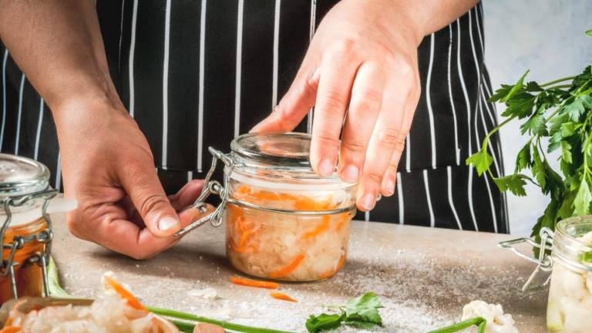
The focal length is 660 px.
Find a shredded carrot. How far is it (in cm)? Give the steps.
Location: (254, 283)
Edge pixels: (230, 279), (277, 286)
Apparent span = sqrt((277 - 230)^2 + (286 - 279)^2) = 48 px
True span ≈ 3.2 cm
Distance = focal length * true span / apparent span = 660 * 3.2 / 48 = 44.0 cm
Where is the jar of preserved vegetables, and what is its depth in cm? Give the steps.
Location: (280, 210)
Edge pixels: (230, 145), (332, 274)
Apparent span = sqrt((332 - 230)^2 + (274 - 145)^2) = 164 px
True span ≈ 11.1 cm
Distance = focal length * true span / apparent span = 660 * 11.1 / 164 = 44.7 cm
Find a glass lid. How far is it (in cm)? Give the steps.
Location: (274, 149)
Edge pixels: (230, 146), (310, 151)
Apparent span = sqrt((310 - 230)^2 + (151 - 146)^2) = 80 px
True span ≈ 5.5 cm
Distance = focal length * true span / apparent span = 660 * 5.5 / 80 = 45.4 cm
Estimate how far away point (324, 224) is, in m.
0.442
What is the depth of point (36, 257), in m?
0.305
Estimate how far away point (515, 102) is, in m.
0.450
